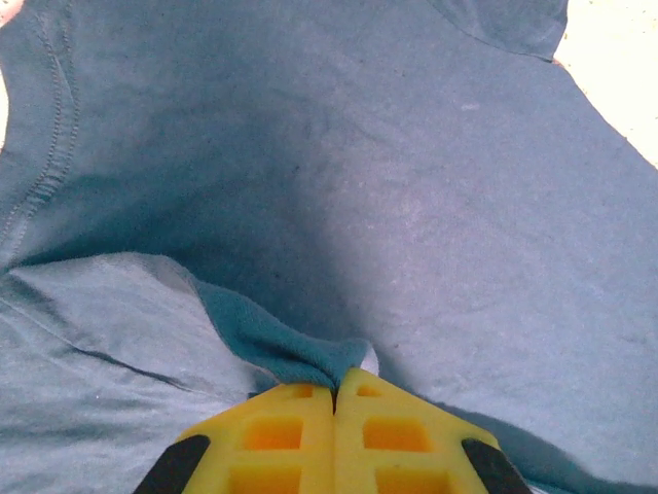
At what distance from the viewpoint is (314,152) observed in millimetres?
219

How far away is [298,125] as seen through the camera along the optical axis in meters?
0.214

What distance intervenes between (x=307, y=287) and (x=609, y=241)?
243mm

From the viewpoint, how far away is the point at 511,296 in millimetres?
281

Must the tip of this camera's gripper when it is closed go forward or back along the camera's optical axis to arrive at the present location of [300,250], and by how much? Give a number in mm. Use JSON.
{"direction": "forward", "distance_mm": 131}

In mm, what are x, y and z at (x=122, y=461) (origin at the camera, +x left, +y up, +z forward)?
(108, -113, 208)

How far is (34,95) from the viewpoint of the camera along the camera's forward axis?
0.568ft

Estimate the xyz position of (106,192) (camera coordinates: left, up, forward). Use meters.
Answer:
(0.105, 0.025, 0.188)

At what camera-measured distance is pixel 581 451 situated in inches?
13.06

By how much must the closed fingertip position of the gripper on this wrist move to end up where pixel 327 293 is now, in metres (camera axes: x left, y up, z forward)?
(0.002, 0.007, 0.140)

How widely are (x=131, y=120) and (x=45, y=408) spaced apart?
14.5 cm

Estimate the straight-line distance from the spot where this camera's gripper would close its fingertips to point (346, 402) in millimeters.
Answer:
20

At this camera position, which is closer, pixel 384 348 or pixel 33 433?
pixel 33 433

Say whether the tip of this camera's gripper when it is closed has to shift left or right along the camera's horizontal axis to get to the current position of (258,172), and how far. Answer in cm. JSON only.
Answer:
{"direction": "left", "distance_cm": 3.8}

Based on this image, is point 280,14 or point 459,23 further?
point 459,23

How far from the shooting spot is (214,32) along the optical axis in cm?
19.3

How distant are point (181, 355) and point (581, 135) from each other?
11.77 inches

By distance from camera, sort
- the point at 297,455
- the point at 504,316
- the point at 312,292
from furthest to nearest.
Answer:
1. the point at 504,316
2. the point at 312,292
3. the point at 297,455

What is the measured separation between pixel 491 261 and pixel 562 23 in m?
0.164

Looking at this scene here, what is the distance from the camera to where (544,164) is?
0.274 m

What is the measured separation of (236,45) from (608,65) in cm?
25.9

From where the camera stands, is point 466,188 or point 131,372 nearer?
point 131,372

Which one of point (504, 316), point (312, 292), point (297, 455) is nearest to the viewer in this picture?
point (297, 455)

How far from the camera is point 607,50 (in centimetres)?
27.8

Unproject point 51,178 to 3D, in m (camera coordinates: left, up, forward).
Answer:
(0.126, 0.031, 0.180)

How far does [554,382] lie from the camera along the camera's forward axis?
1.013 feet
